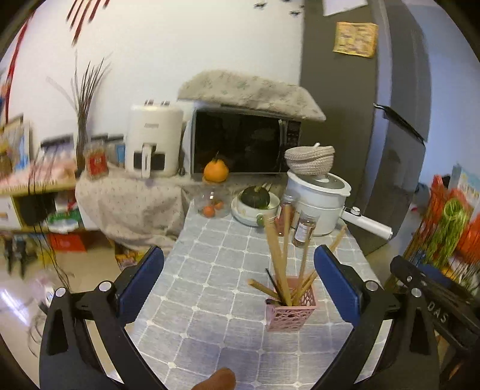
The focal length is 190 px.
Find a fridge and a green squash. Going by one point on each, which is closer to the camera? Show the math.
Fridge: pixel (374, 102), depth ≈ 53.3 cm
Green squash: pixel (255, 196), depth ≈ 63.6 cm
Comparison: 53.3 < 63.6
Answer: fridge
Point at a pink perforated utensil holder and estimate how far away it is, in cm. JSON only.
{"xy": [282, 319], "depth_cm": 27.5}
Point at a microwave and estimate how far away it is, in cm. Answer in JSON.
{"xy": [252, 141], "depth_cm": 70.8}
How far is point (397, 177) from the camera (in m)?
0.69
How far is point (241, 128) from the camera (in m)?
0.67
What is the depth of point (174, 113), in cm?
64.3
